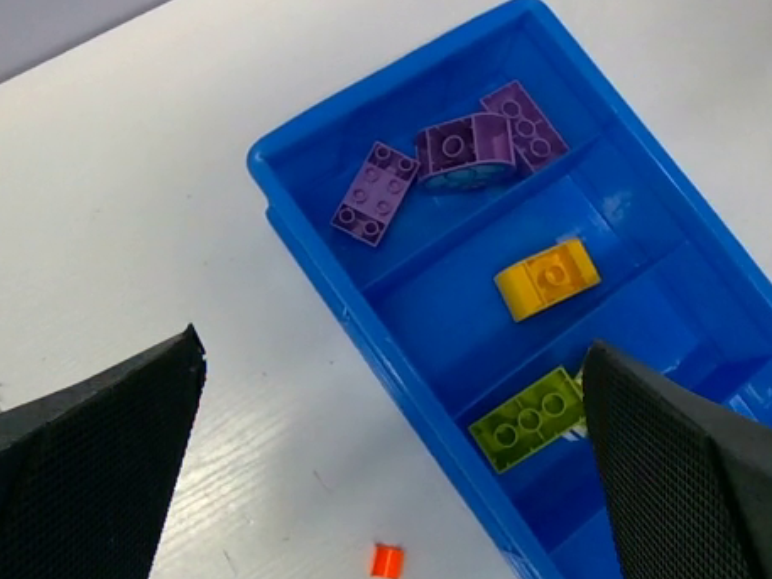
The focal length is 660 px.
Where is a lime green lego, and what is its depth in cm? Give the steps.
Position in the image: (536, 417)
Edge pixels: (516, 397), (547, 443)
Span in pixels = sqrt((547 - 516)^2 + (443 - 397)^2) = 55 px
Actual span ≈ 3.1 cm
Depth = focal length * actual span / span in pixels = 660 * 3.1 / 55 = 37.2 cm
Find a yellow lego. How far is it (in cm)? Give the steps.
Position in the image: (561, 270)
Edge pixels: (503, 299), (588, 258)
Span in pixels = sqrt((588 - 503)^2 + (299 - 258)^2) = 94 px
Actual span ≈ 5.9 cm
Depth = focal length * actual span / span in pixels = 660 * 5.9 / 94 = 41.4 cm
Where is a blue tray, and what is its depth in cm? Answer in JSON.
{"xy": [681, 299], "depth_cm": 42.1}
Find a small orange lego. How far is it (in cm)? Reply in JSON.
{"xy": [389, 557], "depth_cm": 36.8}
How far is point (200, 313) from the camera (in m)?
0.395
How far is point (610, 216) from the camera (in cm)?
43.6
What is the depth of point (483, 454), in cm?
38.7
